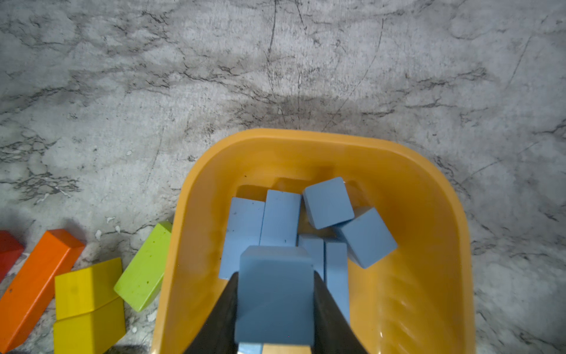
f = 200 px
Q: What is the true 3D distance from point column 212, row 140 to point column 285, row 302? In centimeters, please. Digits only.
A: 15.5
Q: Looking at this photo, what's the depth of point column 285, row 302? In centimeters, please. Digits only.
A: 7.9
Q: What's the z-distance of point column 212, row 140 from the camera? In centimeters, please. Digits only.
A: 19.6
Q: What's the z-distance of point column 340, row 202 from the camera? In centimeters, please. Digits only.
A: 14.6
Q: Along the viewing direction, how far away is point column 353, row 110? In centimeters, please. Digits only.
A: 19.4
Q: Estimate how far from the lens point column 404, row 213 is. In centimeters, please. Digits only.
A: 14.9
